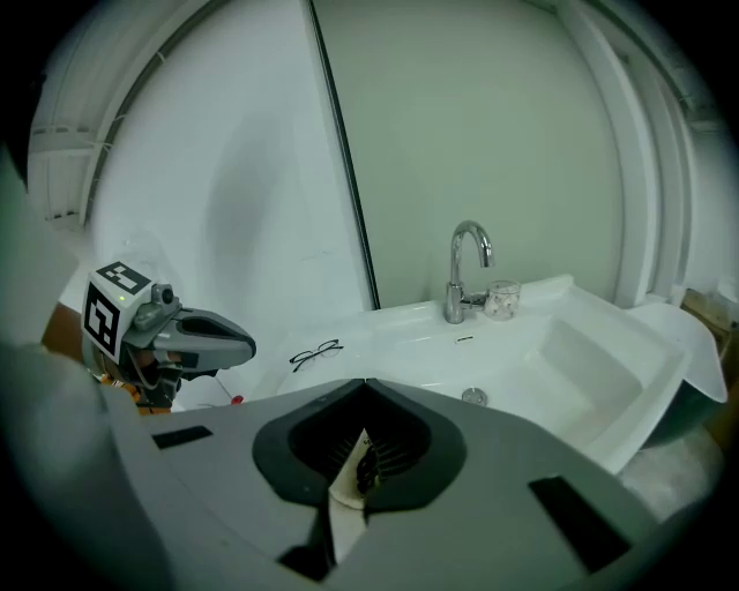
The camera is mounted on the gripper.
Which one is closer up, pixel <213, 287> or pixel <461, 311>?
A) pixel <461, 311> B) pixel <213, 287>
A
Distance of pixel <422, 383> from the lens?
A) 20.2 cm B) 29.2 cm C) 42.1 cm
C
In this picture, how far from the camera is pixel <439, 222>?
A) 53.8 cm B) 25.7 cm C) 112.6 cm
A
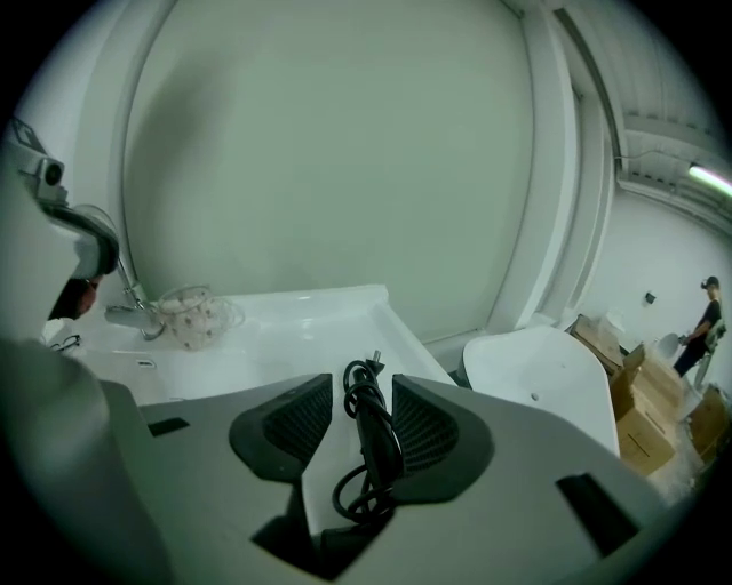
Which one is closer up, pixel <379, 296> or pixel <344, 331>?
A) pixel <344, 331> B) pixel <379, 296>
A
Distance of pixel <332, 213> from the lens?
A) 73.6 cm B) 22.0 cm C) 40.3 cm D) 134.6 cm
C
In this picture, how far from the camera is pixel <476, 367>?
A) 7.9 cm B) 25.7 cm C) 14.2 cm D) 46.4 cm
D
